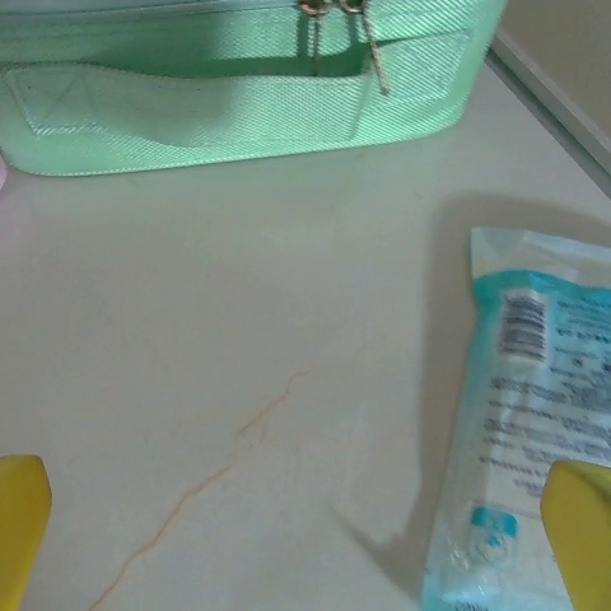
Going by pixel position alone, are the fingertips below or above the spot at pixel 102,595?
above
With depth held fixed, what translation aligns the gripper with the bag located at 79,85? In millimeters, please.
left by 86, then up by 62
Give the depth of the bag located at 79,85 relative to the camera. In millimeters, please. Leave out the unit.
195
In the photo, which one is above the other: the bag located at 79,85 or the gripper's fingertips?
the bag located at 79,85
